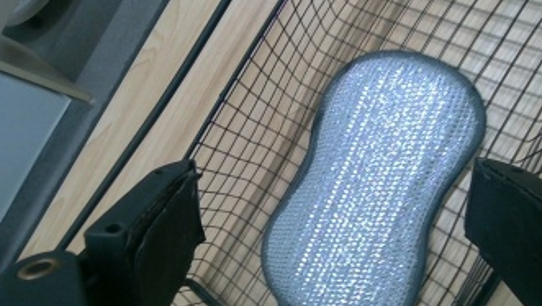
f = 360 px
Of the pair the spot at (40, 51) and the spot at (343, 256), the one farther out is the spot at (40, 51).
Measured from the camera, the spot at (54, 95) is 48.1 in away.
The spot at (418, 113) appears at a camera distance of 7.9 in.
